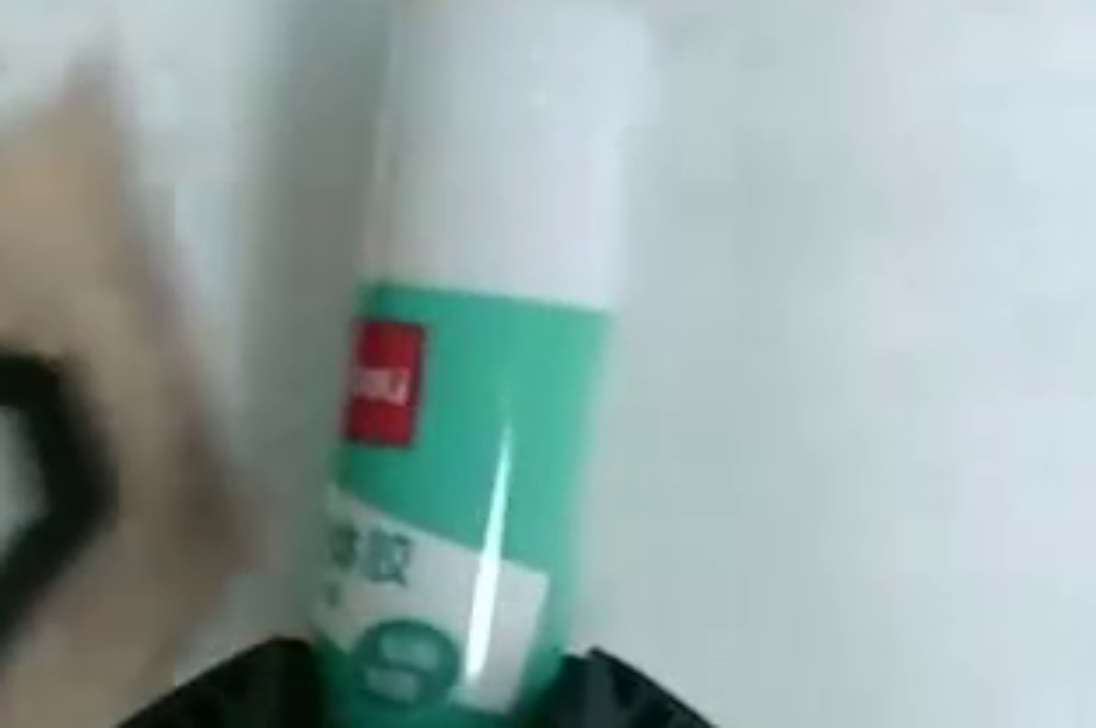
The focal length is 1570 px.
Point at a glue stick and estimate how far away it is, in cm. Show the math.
Location: (519, 85)
Edges: (327, 526), (573, 561)
Size in pixels = √((573 − 327)² + (561 − 526)²) = 248 px
Actual size ≈ 2.1 cm
Distance = focal length × actual size ÷ size in pixels = 1570 × 2.1 ÷ 248 = 13.3 cm
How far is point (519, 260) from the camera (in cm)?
13.0
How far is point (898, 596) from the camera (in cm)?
14.9
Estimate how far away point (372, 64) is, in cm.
14.6
